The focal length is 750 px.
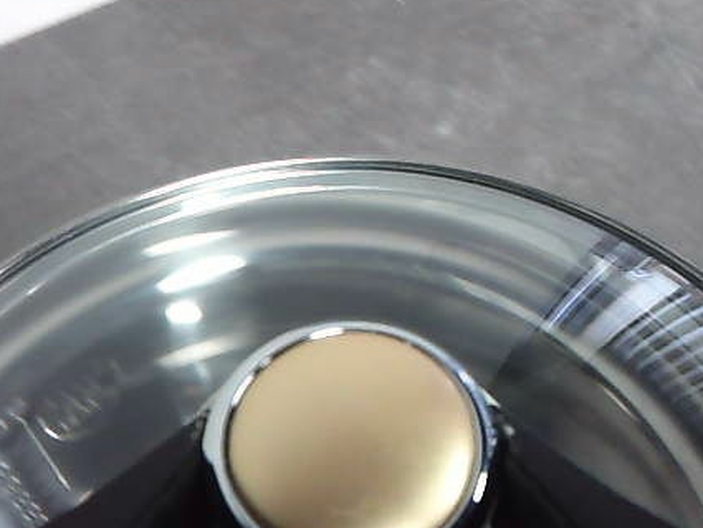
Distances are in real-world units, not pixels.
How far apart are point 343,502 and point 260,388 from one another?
2.1 cm

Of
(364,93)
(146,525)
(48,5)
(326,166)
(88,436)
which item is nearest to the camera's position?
(146,525)

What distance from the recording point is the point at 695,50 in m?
0.532

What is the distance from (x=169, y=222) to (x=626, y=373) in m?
0.118

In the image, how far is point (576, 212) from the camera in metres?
0.191

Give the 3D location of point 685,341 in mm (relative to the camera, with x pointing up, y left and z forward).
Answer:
(-18, -77, 173)

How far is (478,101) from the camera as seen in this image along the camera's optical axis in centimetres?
50.0

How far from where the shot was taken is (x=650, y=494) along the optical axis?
0.546 ft

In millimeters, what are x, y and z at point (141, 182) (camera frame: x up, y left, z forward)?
(49, 127, 457)

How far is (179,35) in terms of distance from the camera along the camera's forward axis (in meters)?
0.563

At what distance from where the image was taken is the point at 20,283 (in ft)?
0.594

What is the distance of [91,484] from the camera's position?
17.1 centimetres

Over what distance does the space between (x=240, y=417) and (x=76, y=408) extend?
3.48 inches

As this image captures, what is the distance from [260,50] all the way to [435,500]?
1.622ft

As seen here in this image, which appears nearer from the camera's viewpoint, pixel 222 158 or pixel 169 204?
pixel 169 204

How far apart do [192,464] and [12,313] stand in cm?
9.3

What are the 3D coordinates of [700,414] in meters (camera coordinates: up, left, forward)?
(-0.033, -0.077, 0.166)

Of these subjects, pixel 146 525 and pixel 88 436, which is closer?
pixel 146 525

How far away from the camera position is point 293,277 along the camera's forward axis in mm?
194

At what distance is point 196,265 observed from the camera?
0.192 meters

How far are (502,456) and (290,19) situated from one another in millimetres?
515

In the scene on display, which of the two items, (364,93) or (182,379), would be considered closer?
(182,379)

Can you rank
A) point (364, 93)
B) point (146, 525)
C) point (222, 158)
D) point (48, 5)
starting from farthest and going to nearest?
point (48, 5) > point (364, 93) > point (222, 158) > point (146, 525)
